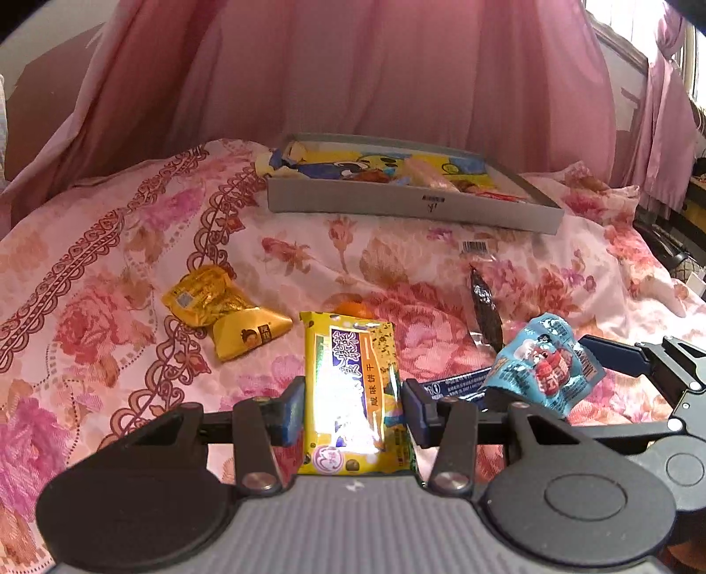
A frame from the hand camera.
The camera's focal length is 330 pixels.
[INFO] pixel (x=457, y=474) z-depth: 6.2 centimeters.
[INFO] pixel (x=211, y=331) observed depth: 24.4 centimeters.
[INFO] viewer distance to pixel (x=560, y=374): 16.5 centimeters.
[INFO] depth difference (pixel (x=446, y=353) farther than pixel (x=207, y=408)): 8.0 centimeters.
